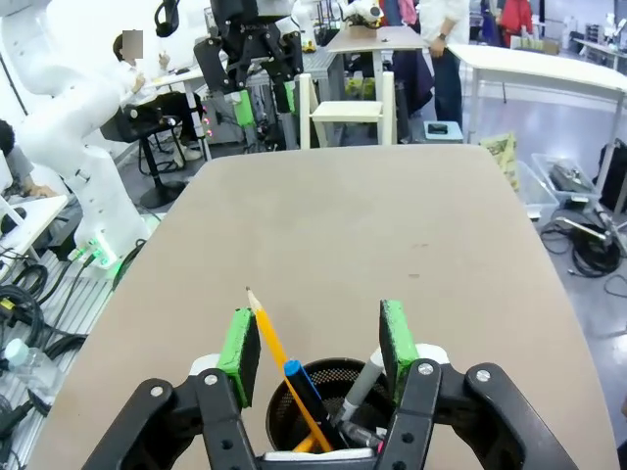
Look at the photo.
Q: whats closer to the camera point 123,138 or point 515,300
Answer in a sentence.
A: Point 515,300 is in front.
Q: Distance of point 86,268 from the lens? Roughly is fine. Answer in a sentence.
A: It's roughly 0.7m from the lens.
Q: What's the camera-distance offset of point 538,17 beyond point 339,104? Roughly is fine. Tell me briefly.
A: Roughly 2.4m.
Q: Is point 481,74 less than 0.6m from the camera? (yes/no)
A: no
Q: Measure point 86,268 to point 313,320, straight line. Roughly is fine. Tell me briefly.
A: Around 0.6m, point to point.
Q: how far away is point 313,320 from the camera in this shot
Roughly is fine. Answer in a sentence.
A: It's about 0.4m away.
